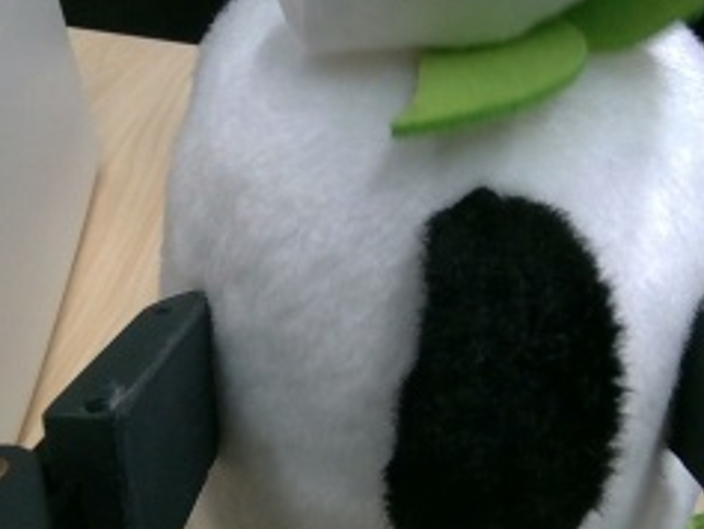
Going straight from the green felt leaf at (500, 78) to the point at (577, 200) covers 1.8 centimetres.
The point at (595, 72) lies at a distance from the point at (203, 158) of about 5.4 centimetres.
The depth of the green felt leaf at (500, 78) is 7.8 centimetres.
